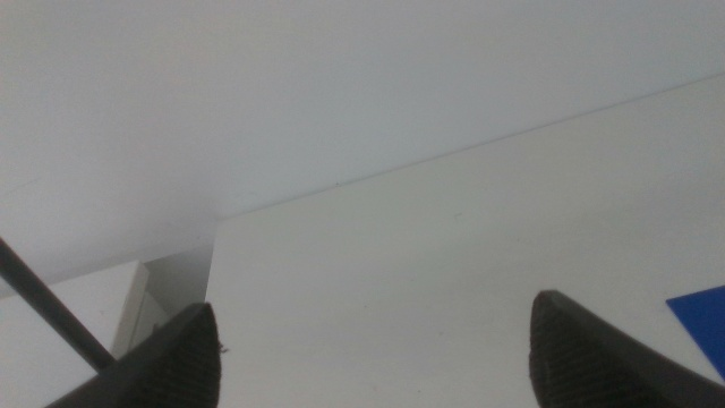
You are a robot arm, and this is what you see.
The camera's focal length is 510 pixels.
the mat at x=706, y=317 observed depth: 38.0 cm
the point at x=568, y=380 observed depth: 10.1 cm
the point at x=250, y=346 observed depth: 48.7 cm
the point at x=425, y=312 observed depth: 45.8 cm
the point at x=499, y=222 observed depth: 52.0 cm
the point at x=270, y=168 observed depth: 63.5 cm
